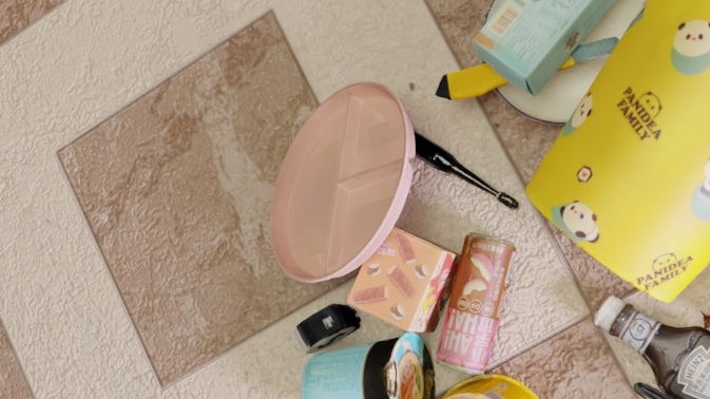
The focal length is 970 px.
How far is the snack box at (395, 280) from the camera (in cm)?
104.6
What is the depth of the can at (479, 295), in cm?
104.4
